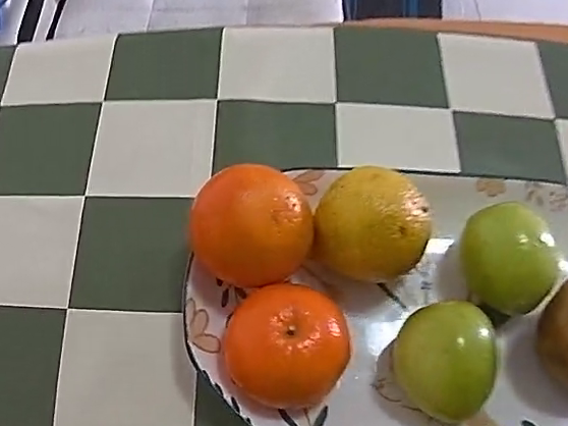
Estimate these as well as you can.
Suppose the image is cut in two down the middle and only the left piece is saved. Is the yellow citrus in the saved piece?
no
Which border of the frame, left or right, lies nearest the yellow citrus?
right
